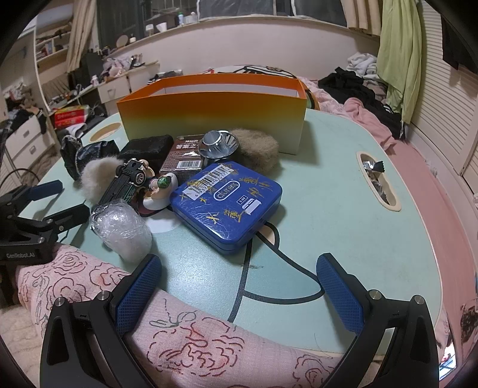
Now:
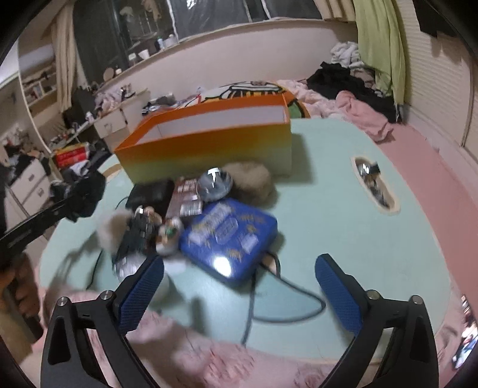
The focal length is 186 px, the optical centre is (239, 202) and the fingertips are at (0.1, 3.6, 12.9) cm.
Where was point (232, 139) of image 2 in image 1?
[243, 104]
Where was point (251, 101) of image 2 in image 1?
[265, 78]
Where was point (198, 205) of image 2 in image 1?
[198, 163]
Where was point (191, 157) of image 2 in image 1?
[196, 119]
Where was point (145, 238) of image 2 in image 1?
[133, 188]
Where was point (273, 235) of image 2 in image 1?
[276, 205]
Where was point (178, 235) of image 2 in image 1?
[171, 190]
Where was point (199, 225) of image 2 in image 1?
[196, 182]
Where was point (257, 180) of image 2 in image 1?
[265, 148]
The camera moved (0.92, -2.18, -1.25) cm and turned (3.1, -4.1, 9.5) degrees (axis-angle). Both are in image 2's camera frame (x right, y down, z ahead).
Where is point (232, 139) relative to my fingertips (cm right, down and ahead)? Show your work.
Same point in image 1: (243, 104)
Lens distortion: too large to triangulate
Estimated depth ≈ 17.5 cm
Right of the camera ≈ -0.7 cm
Down from the camera ≈ -6.3 cm
Offset = (right, down, depth) - fingertips = (-0.7, -6.3, 17.5) - (0.1, 3.6, 12.9) = (-0.8, -9.9, 4.6) cm
Would closing now pinch that exact spot? no
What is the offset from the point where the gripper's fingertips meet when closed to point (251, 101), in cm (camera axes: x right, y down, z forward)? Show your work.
Same point in image 1: (265, 78)
Lens distortion: too large to triangulate
Estimated depth ≈ 25.4 cm
Right of the camera ≈ 1.8 cm
Down from the camera ≈ -15.5 cm
Offset = (right, down, depth) - fingertips = (1.8, -15.5, 25.4) - (0.1, 3.6, 12.9) = (1.7, -19.1, 12.5) cm
Would closing now pinch that exact spot? no
